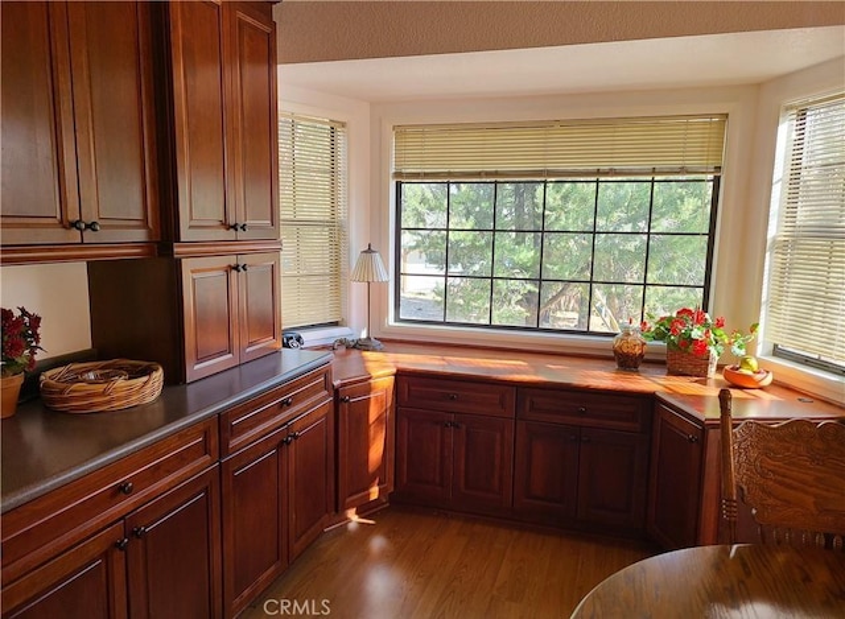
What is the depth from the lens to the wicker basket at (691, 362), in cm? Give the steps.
Opposite edges: (666, 361), (716, 366)
Real span across the line of sight ≈ 25.6 cm
Apparent span = sqrt((716 - 666)^2 + (366 - 361)^2) = 50 px
Focal length ≈ 570 px
Depth = focal length * real span / apparent span = 570 * 25.6 / 50 = 291.8 cm
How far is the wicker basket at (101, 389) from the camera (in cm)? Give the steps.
Opposite edges: (40, 393), (163, 379)
Real span across the line of sight ≈ 38.9 cm
Apparent span = sqrt((163 - 40)^2 + (393 - 379)^2) = 124 px
Depth = focal length * real span / apparent span = 570 * 38.9 / 124 = 178.8 cm
